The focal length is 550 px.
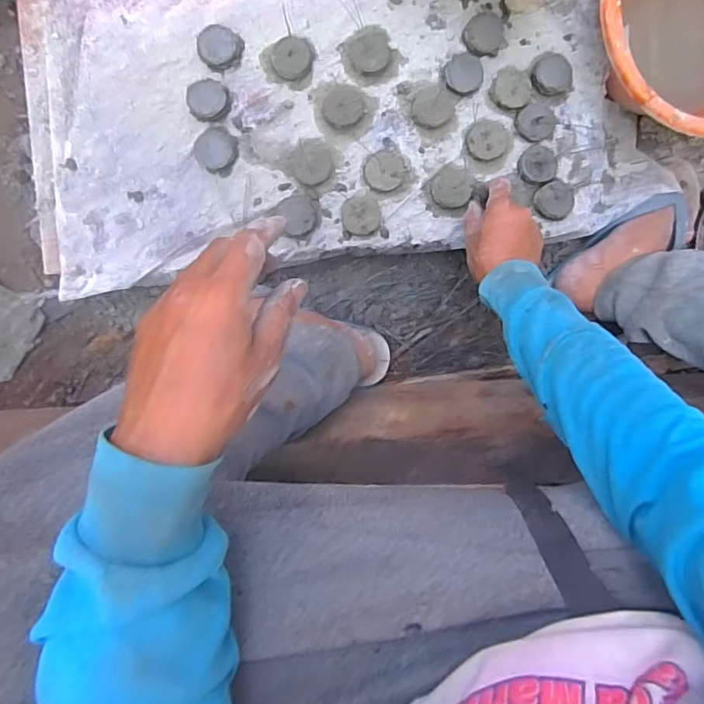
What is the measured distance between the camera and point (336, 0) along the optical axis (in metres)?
0.562

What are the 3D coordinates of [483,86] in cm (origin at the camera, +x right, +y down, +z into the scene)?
(15.2, -30.5, 57.9)

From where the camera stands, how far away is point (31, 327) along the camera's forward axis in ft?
2.273

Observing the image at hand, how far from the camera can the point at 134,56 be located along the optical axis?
1.880 ft

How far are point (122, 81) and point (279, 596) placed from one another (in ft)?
1.732

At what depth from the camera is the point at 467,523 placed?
41.5 cm

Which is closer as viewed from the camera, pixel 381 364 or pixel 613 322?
pixel 613 322

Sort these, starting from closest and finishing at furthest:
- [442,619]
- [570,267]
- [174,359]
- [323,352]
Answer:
1. [174,359]
2. [442,619]
3. [323,352]
4. [570,267]

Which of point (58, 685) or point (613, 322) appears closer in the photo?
point (58, 685)

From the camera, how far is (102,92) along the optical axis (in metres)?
0.579

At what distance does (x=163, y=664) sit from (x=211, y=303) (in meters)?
0.171

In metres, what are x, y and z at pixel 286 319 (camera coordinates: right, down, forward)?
(-0.038, -0.023, 0.333)

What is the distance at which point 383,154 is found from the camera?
58.5 cm

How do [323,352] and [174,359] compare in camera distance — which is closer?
[174,359]

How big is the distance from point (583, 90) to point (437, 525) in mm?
505

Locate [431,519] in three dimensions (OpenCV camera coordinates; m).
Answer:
(0.058, 0.111, 0.411)

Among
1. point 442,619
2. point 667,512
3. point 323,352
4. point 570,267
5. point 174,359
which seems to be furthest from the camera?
point 570,267

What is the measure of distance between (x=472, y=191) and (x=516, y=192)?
5.6 cm

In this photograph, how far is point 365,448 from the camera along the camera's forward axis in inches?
23.75

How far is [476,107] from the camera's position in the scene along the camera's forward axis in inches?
23.10

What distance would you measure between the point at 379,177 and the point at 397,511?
34.8 cm

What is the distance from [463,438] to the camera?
60.1 centimetres

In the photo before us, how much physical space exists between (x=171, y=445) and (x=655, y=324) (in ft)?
1.677
